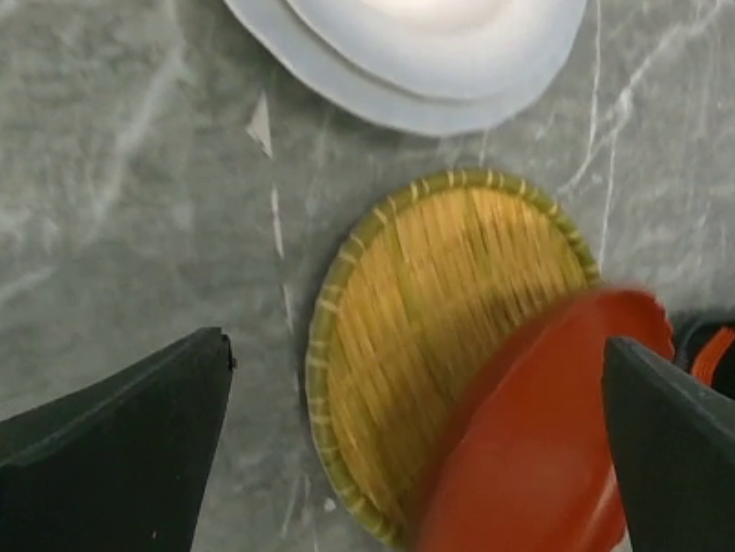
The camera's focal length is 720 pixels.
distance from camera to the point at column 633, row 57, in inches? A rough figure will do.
Estimated at 16 in.

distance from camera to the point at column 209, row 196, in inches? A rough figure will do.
Estimated at 11 in.

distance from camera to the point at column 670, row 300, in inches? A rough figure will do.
Estimated at 17 in.

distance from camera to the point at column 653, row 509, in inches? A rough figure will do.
Estimated at 4 in.

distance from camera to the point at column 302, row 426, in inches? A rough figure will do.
Estimated at 12 in.

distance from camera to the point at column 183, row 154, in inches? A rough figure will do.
Estimated at 11 in.

